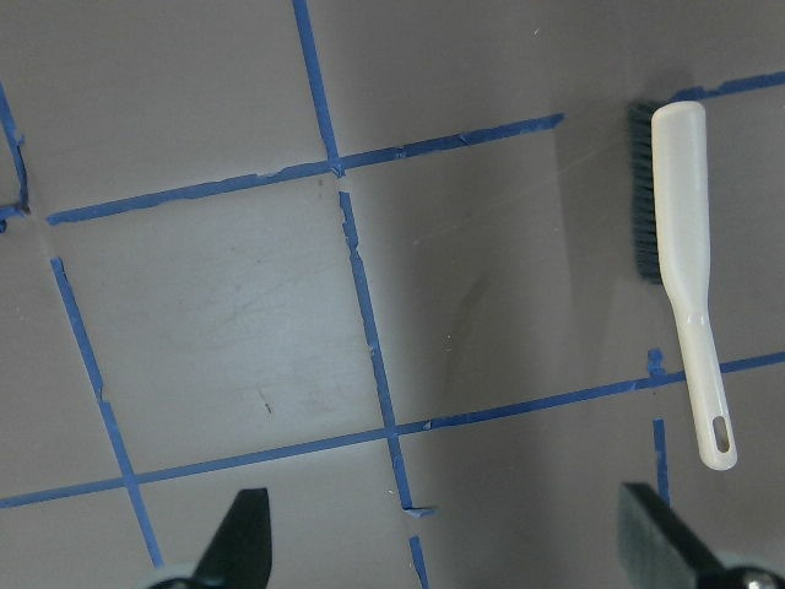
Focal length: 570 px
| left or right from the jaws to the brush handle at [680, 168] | Right. |
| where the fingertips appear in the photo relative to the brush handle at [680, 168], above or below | Below. |
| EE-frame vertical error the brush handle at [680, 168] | 12.3 centimeters up. |
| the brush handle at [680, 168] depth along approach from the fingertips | 26.9 centimeters. |
